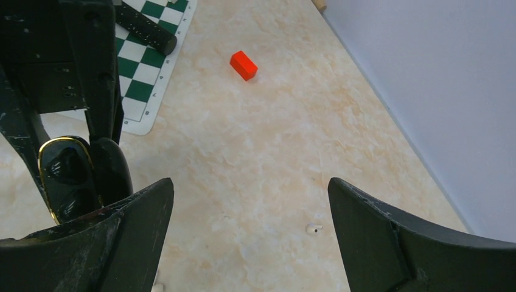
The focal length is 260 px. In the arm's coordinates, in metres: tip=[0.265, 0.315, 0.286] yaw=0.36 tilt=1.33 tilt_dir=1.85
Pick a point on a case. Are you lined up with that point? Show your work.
Case: at (64, 173)
Where the gripper would land, going straight down: (196, 238)
Offset right in the picture: about -0.094 m
Offset up in the picture: about -0.002 m
Picture right, in the arm's axes = (cos(yaw), sin(yaw)) = (cos(0.36), sin(0.36)) = (0.936, 0.352)
Picture up, in the arm's axes = (-sin(yaw), cos(yaw)) = (-0.352, 0.936)
Move = offset right * picture right + offset up * picture up = -0.094 * (0.936, 0.352) + (-0.002) * (-0.352, 0.936) = (-0.087, -0.035) m
New position = tip + move = (0.265, 0.315) + (-0.087, -0.035) = (0.178, 0.280) m
Distance to move = sqrt((-0.087)^2 + (-0.035)^2) = 0.094 m
Lined up (within 0.02 m)? 0.094 >= 0.02, so no
